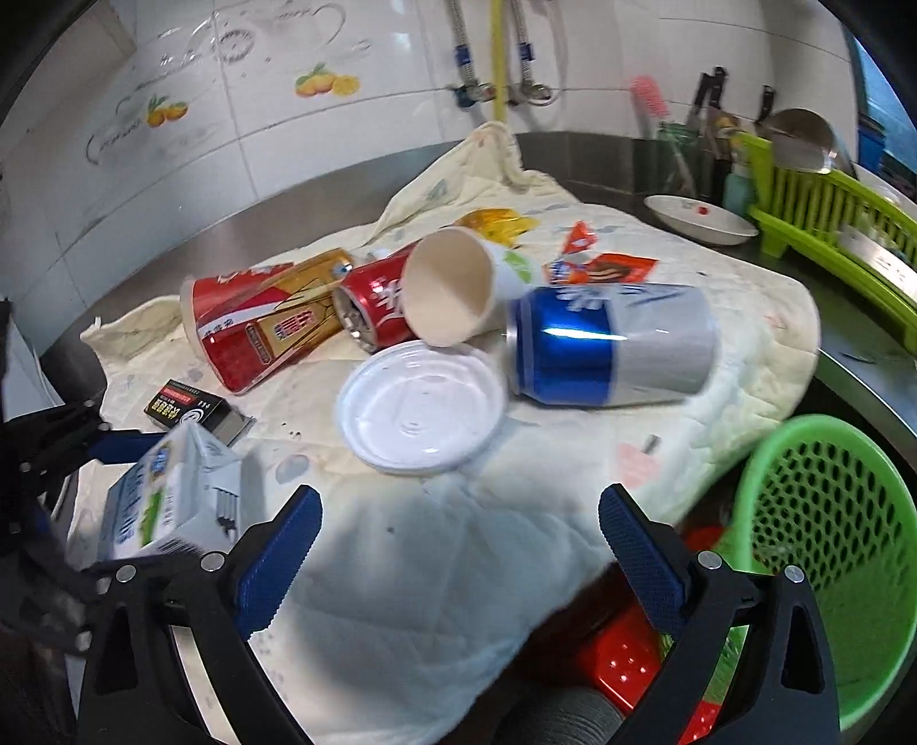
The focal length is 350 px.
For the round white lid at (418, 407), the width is 9.6 centimeters.
